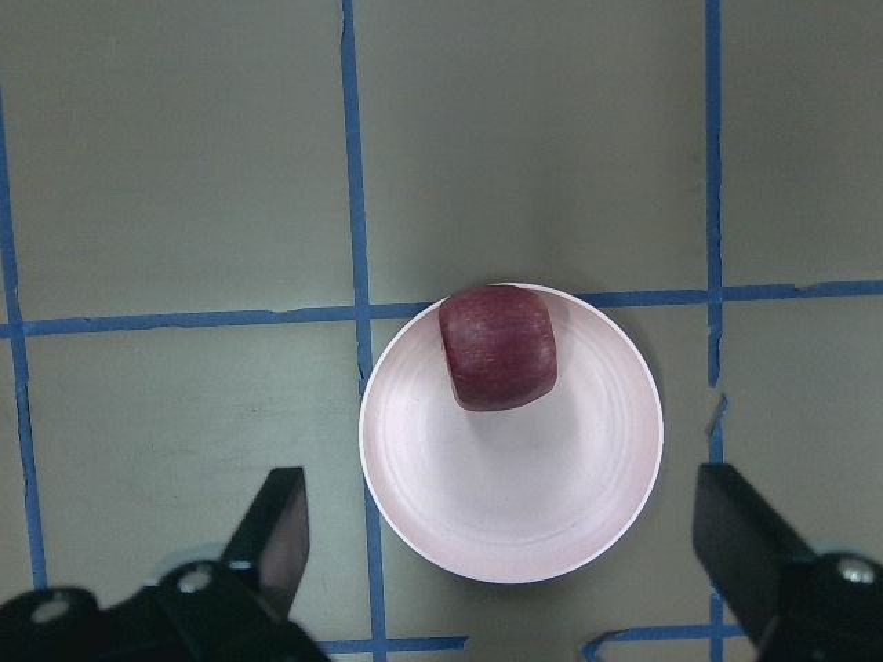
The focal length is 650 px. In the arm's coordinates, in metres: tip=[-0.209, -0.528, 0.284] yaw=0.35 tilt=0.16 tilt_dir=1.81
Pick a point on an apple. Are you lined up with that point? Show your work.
Apple: at (498, 337)
Going straight down, the gripper lands at: (475, 379)
Gap right in the picture ≈ 0.014 m
Gap up in the picture ≈ 0.024 m
Picture right, in the arm's axes = (cos(yaw), sin(yaw)) = (cos(0.35), sin(0.35)) = (0.939, 0.343)
Picture up, in the arm's axes = (-sin(yaw), cos(yaw)) = (-0.343, 0.939)
Move = gap right × picture right + gap up × picture up = 0.014 × (0.939, 0.343) + 0.024 × (-0.343, 0.939) = (0.005, 0.027) m
New position = tip + move = (-0.209, -0.528) + (0.005, 0.027) = (-0.204, -0.501) m
Distance to move = √(0.005² + 0.027²) = 0.027 m
Lined up (within 0.02 m)? 0.027 ≥ 0.02, so no
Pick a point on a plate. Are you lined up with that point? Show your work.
Plate: at (513, 495)
Going straight down, the gripper lands at: (475, 379)
Gap right in the picture ≈ 0.027 m
Gap up in the picture ≈ -0.092 m
Picture right, in the arm's axes = (cos(yaw), sin(yaw)) = (cos(0.35), sin(0.35)) = (0.939, 0.343)
Picture up, in the arm's axes = (-sin(yaw), cos(yaw)) = (-0.343, 0.939)
Move = gap right × picture right + gap up × picture up = 0.027 × (0.939, 0.343) + (-0.092) × (-0.343, 0.939) = (0.057, -0.077) m
New position = tip + move = (-0.209, -0.528) + (0.057, -0.077) = (-0.152, -0.605) m
Distance to move = √(0.057² + (-0.077)²) = 0.096 m
Lined up (within 0.02 m)? 0.096 ≥ 0.02, so no
